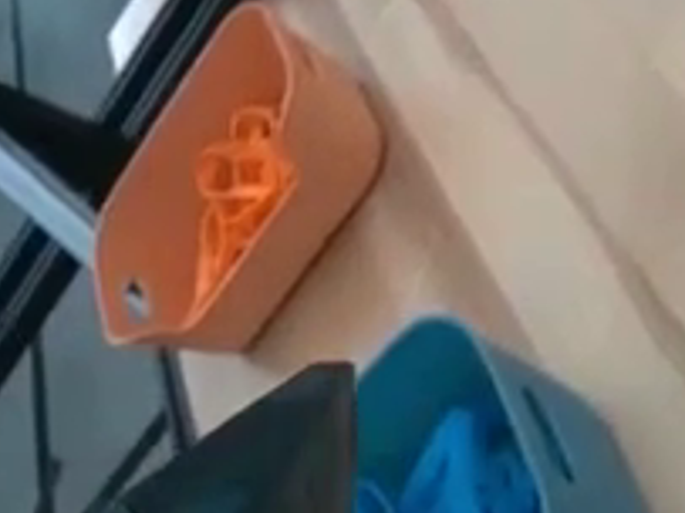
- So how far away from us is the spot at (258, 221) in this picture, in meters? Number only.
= 0.499
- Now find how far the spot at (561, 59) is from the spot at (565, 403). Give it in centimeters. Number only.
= 14.6
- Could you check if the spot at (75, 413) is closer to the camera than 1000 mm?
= no
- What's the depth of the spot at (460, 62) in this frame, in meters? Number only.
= 0.459
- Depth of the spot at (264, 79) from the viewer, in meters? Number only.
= 0.517
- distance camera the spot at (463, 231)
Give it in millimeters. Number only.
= 421
